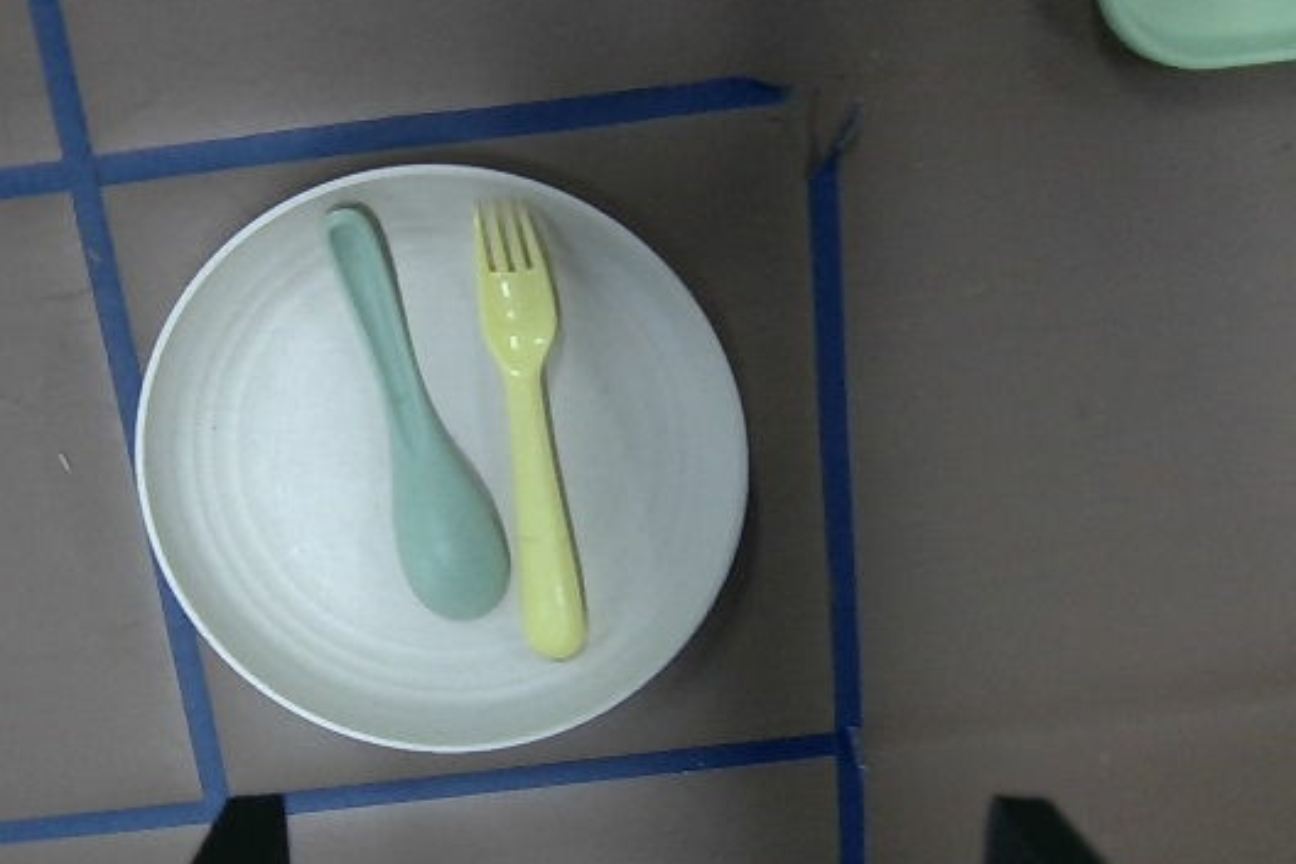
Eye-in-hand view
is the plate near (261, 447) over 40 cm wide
Nope.
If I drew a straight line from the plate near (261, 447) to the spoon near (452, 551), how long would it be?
Approx. 7.5 cm.
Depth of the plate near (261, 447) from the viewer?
Approx. 39.2 cm.
